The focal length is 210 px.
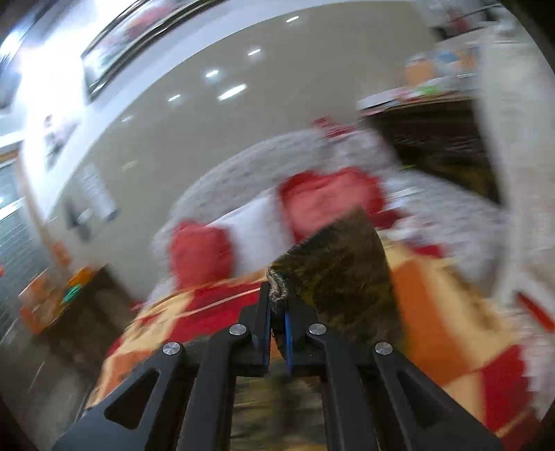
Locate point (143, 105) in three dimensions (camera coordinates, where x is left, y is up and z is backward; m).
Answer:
(0.895, 0.846, -1.018)

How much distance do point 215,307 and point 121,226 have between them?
1.40m

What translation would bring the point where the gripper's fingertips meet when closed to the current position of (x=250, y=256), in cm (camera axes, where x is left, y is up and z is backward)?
(10.9, -5.6, -68.4)

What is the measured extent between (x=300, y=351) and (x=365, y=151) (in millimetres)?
953

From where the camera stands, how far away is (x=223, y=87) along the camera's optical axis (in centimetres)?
100.1

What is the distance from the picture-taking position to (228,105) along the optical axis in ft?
3.43

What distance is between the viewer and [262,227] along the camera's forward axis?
0.85 meters

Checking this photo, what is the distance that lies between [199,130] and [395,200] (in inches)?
42.92

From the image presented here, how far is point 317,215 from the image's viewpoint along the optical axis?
789 mm

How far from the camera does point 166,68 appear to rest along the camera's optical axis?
94.0 cm

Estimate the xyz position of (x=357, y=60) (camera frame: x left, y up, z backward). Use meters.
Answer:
(-0.475, 1.037, -0.910)

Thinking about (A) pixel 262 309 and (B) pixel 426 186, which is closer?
(A) pixel 262 309

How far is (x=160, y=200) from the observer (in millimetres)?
1274

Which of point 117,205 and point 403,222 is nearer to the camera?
point 403,222

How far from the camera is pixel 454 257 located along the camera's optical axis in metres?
0.35

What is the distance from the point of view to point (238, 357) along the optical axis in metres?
0.07

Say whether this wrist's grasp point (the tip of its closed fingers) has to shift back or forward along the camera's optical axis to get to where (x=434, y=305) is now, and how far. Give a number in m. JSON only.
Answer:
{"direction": "forward", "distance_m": 0.160}

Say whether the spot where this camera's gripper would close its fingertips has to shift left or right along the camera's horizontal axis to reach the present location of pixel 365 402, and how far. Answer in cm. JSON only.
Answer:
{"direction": "right", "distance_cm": 2.3}

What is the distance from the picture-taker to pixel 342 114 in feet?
3.47

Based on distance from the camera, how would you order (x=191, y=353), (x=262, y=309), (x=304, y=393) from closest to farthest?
(x=191, y=353)
(x=262, y=309)
(x=304, y=393)

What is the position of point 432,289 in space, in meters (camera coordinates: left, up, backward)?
(-0.285, -0.105, -0.308)

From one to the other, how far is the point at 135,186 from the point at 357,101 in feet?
5.07

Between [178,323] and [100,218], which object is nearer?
[178,323]

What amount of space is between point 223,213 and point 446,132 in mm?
1019

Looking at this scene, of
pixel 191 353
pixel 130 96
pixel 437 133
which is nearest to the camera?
pixel 191 353

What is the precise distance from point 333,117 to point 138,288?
6.733 feet

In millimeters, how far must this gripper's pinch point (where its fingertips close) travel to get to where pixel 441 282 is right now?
359
